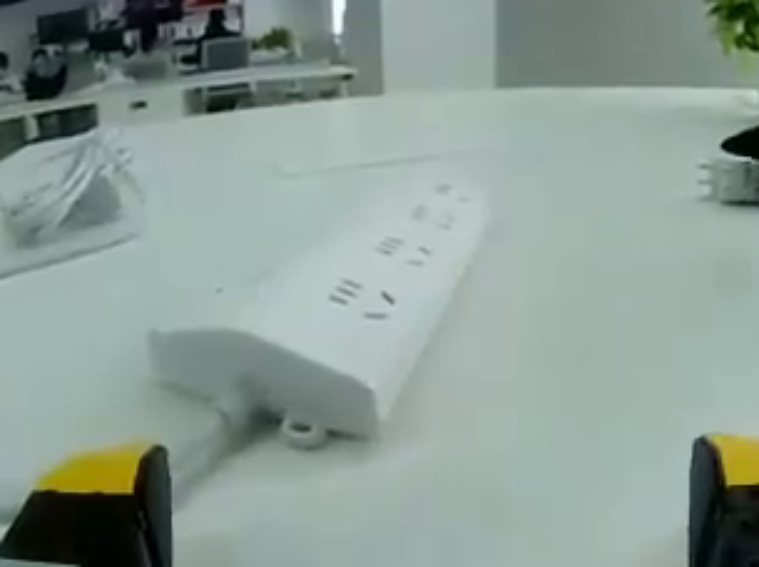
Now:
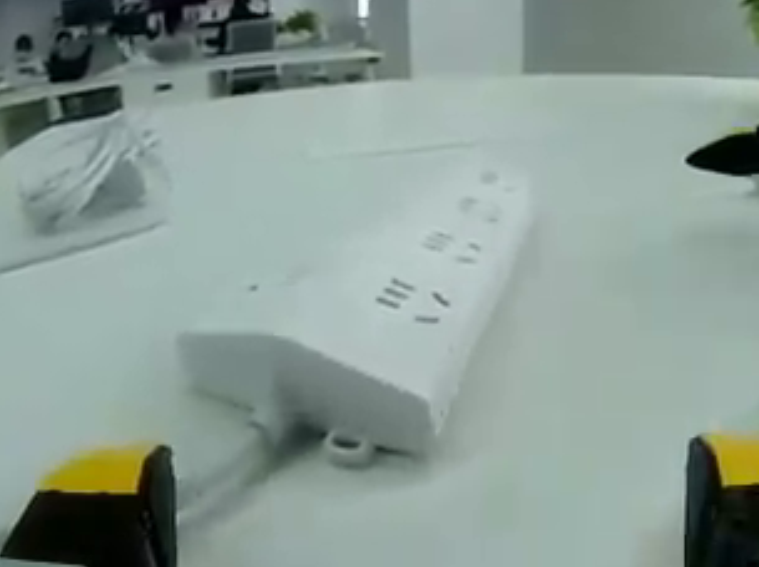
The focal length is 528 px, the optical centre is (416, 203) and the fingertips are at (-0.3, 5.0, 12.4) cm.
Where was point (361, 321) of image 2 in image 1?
[317, 318]
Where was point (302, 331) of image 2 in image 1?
[263, 328]
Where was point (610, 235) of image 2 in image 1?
[566, 240]
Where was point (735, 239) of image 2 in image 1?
[693, 242]
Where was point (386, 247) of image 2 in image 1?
[342, 252]
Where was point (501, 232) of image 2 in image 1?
[452, 238]
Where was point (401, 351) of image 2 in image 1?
[352, 345]
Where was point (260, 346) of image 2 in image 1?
[224, 342]
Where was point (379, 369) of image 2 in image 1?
[332, 361]
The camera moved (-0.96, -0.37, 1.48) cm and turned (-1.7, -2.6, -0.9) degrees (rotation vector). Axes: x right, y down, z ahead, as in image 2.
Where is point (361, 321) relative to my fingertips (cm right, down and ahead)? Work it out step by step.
Same point in image 1: (317, 318)
Lens distortion: too large to triangulate
Depth ≈ 15.9 cm
Right of the camera = (x − centre x) × depth ÷ focal length = (361 − 416) × 15.9 ÷ 528 = -1.7 cm
Down from the camera = (y − centre y) × depth ÷ focal length = (321 − 203) × 15.9 ÷ 528 = 3.6 cm
From the fingertips = (right, down, depth) − fingertips = (-1.7, 3.6, 15.9) − (-0.3, 5.0, 12.4) = (-1.4, -1.4, 3.5) cm
Is that point where the fingertips would close? no
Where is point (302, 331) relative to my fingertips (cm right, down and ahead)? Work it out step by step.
Same point in image 1: (263, 328)
Lens distortion: small
Corrected for the turn = (263, 328) rotated by (1.7, 2.6, 0.9) degrees = (288, 308)
Disparity in y = 308 − 331 = -23 px
Pixels from centre = 308 − 203 = 105 px
Depth = (focal length × move down − pixels from centre × move ahead) ÷ disparity = (528 × (-0.37) − 105 × 1.48) ÷ (-23) = (-195.36 − 155.4) ÷ (-23) = -350.76 ÷ (-23) = 15.3 cm
Right of the camera ≈ -3.4 cm
Down from the camera ≈ 3.9 cm
From the fingertips = (right, down, depth) − fingertips = (-3.4, 3.9, 15.3) − (-0.3, 5.0, 12.4) = (-3.1, -1.1, 2.9) cm
Is that point where the fingertips would close? no
